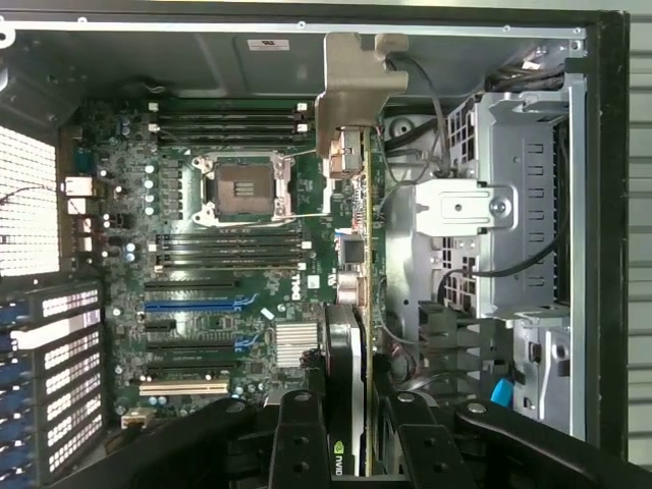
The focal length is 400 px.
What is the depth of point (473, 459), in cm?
9.7
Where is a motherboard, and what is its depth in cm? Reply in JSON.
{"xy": [229, 231], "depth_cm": 40.3}
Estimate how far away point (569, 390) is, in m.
0.306
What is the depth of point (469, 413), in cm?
10.1
